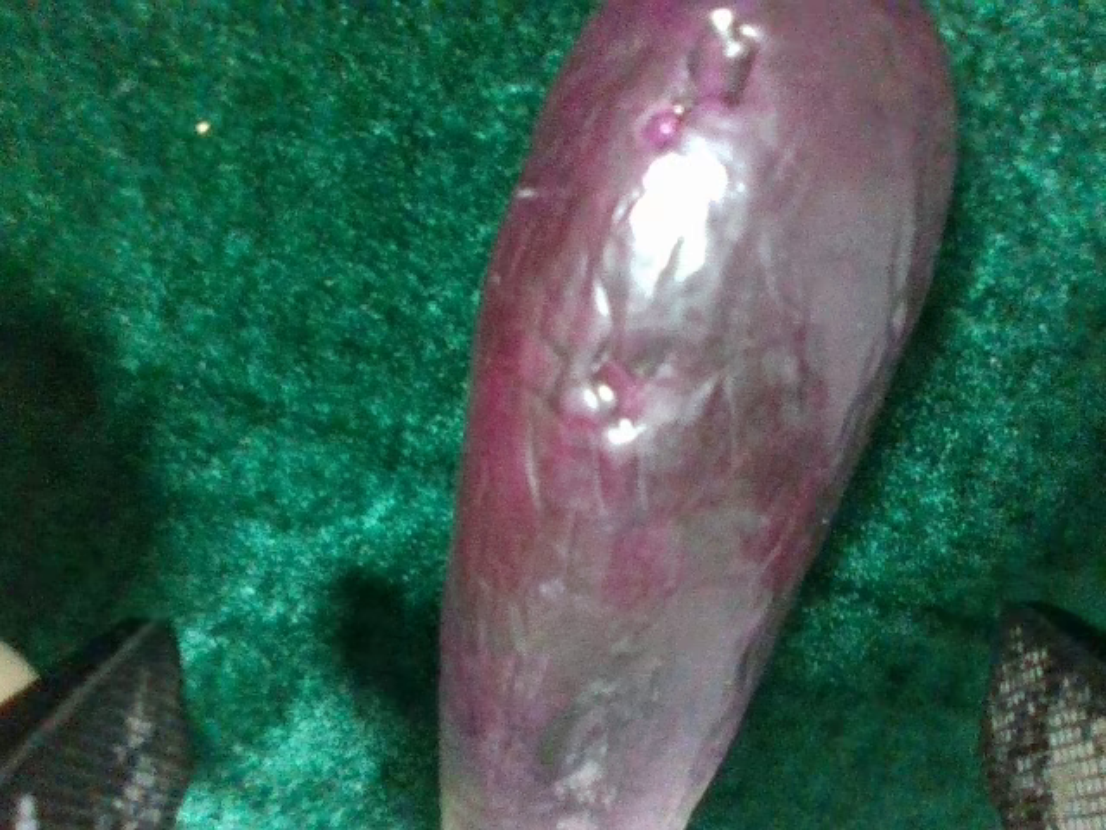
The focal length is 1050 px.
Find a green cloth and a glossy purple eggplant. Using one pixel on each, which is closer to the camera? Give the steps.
Green cloth: pixel (254, 191), depth ≈ 13.4 cm
Glossy purple eggplant: pixel (716, 249), depth ≈ 9.7 cm
Comparison: 9.7 < 13.4
Closer to the camera: glossy purple eggplant
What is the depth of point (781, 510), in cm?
10.8
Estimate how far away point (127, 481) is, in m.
0.15
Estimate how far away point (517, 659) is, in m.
0.12
